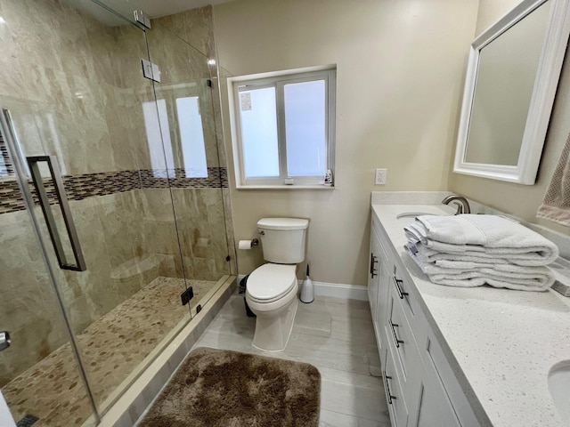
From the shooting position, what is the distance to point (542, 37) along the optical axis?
0.91m

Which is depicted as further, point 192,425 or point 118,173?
point 118,173

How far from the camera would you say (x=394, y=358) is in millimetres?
972

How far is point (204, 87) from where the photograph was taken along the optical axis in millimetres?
1923

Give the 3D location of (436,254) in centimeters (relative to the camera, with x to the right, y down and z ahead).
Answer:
(49, 13, 72)

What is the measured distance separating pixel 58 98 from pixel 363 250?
8.30ft

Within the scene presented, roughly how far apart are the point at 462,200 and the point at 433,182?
0.51m

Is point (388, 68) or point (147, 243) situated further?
point (147, 243)

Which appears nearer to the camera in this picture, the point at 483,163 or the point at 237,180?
the point at 483,163

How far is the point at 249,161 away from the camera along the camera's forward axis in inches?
81.6

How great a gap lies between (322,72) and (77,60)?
1843mm

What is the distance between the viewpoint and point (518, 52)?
1.05 m

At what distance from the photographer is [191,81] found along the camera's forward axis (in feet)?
6.31

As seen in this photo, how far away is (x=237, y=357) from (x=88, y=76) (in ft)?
7.77

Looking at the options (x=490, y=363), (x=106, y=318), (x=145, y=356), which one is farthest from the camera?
(x=106, y=318)

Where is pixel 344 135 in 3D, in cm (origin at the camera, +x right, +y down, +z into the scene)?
(45, -59, 171)

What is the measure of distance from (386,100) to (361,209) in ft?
2.63

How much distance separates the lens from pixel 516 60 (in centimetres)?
106

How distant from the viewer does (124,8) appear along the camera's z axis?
5.40ft

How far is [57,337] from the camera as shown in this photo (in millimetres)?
1482

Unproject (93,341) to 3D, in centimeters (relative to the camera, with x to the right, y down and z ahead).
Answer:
(-136, 91, 160)

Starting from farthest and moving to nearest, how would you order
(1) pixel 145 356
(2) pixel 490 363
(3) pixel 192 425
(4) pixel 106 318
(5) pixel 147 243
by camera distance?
(5) pixel 147 243 → (4) pixel 106 318 → (1) pixel 145 356 → (3) pixel 192 425 → (2) pixel 490 363

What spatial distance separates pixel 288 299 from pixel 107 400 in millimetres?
1054
